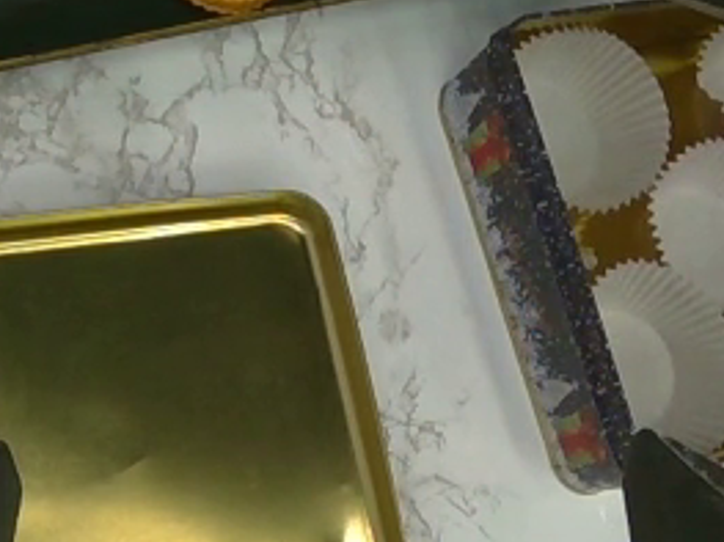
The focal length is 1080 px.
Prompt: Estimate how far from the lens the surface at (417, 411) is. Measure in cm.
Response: 39.1 centimetres

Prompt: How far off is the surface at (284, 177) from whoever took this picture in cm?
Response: 39.7 centimetres

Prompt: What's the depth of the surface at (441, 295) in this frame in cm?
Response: 40.7 centimetres

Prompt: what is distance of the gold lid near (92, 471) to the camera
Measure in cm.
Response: 34.2 centimetres

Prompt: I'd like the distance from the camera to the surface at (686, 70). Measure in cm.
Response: 43.6 centimetres

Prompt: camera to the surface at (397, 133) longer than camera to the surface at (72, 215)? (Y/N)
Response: Y

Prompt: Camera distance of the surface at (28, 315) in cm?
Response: 34.6 centimetres

